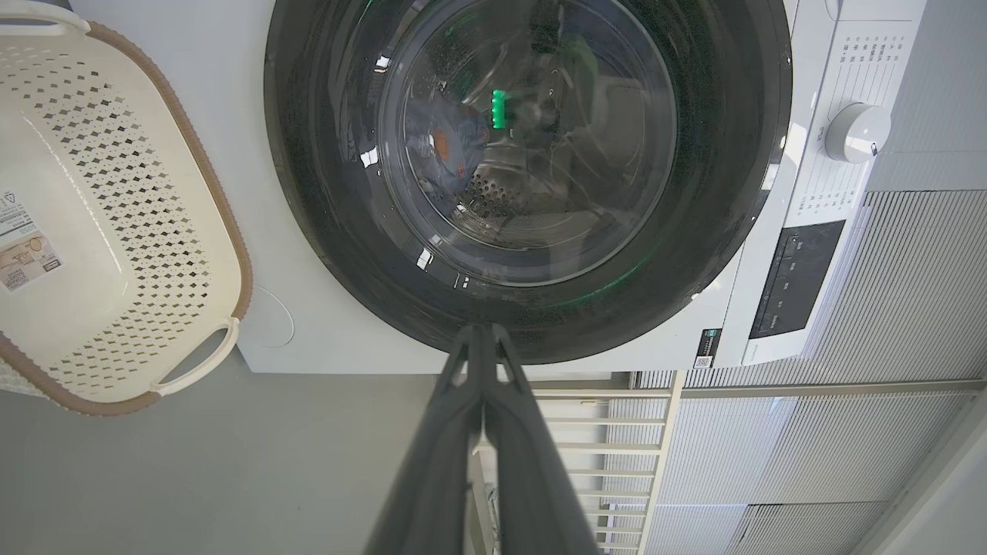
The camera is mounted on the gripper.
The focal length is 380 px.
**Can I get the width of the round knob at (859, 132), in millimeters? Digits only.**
51

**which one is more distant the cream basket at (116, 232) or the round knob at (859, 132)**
cream basket

